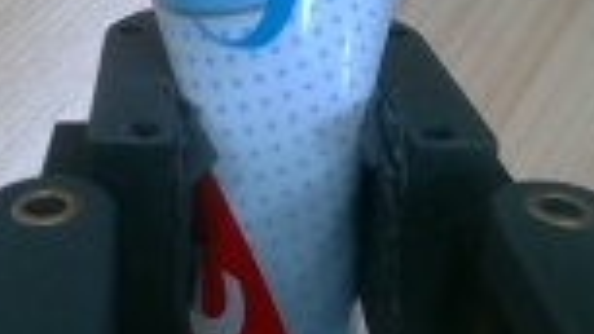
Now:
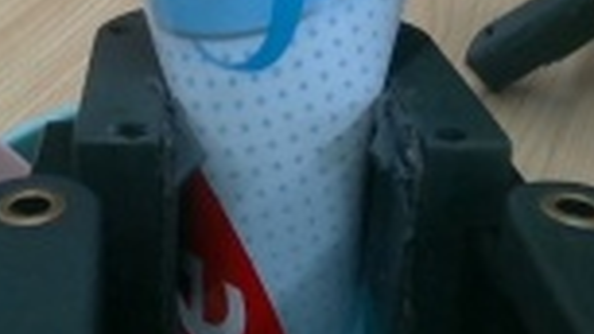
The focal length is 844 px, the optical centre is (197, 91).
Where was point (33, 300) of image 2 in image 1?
on the gripper
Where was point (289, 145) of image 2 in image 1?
moved
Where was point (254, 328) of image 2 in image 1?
moved
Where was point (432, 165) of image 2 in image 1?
on the gripper
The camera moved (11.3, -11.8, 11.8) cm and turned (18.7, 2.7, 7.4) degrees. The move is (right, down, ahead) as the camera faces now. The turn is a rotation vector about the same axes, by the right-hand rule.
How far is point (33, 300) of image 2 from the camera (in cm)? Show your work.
Match in image 1: it moves with the camera, so can't triangulate
Depth by eye ≈ 6.4 cm
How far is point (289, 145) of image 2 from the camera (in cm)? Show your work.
Match in image 1: it moved, so can't triangulate
Depth by eye ≈ 8.7 cm
